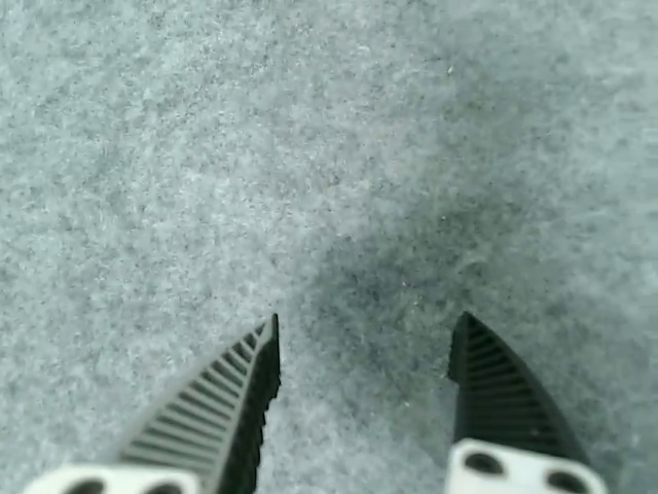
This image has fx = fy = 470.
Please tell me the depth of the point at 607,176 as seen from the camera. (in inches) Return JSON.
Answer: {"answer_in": 5.3}
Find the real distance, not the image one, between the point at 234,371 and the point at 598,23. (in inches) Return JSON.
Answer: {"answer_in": 5.4}
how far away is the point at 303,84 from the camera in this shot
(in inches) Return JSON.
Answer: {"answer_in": 5.6}
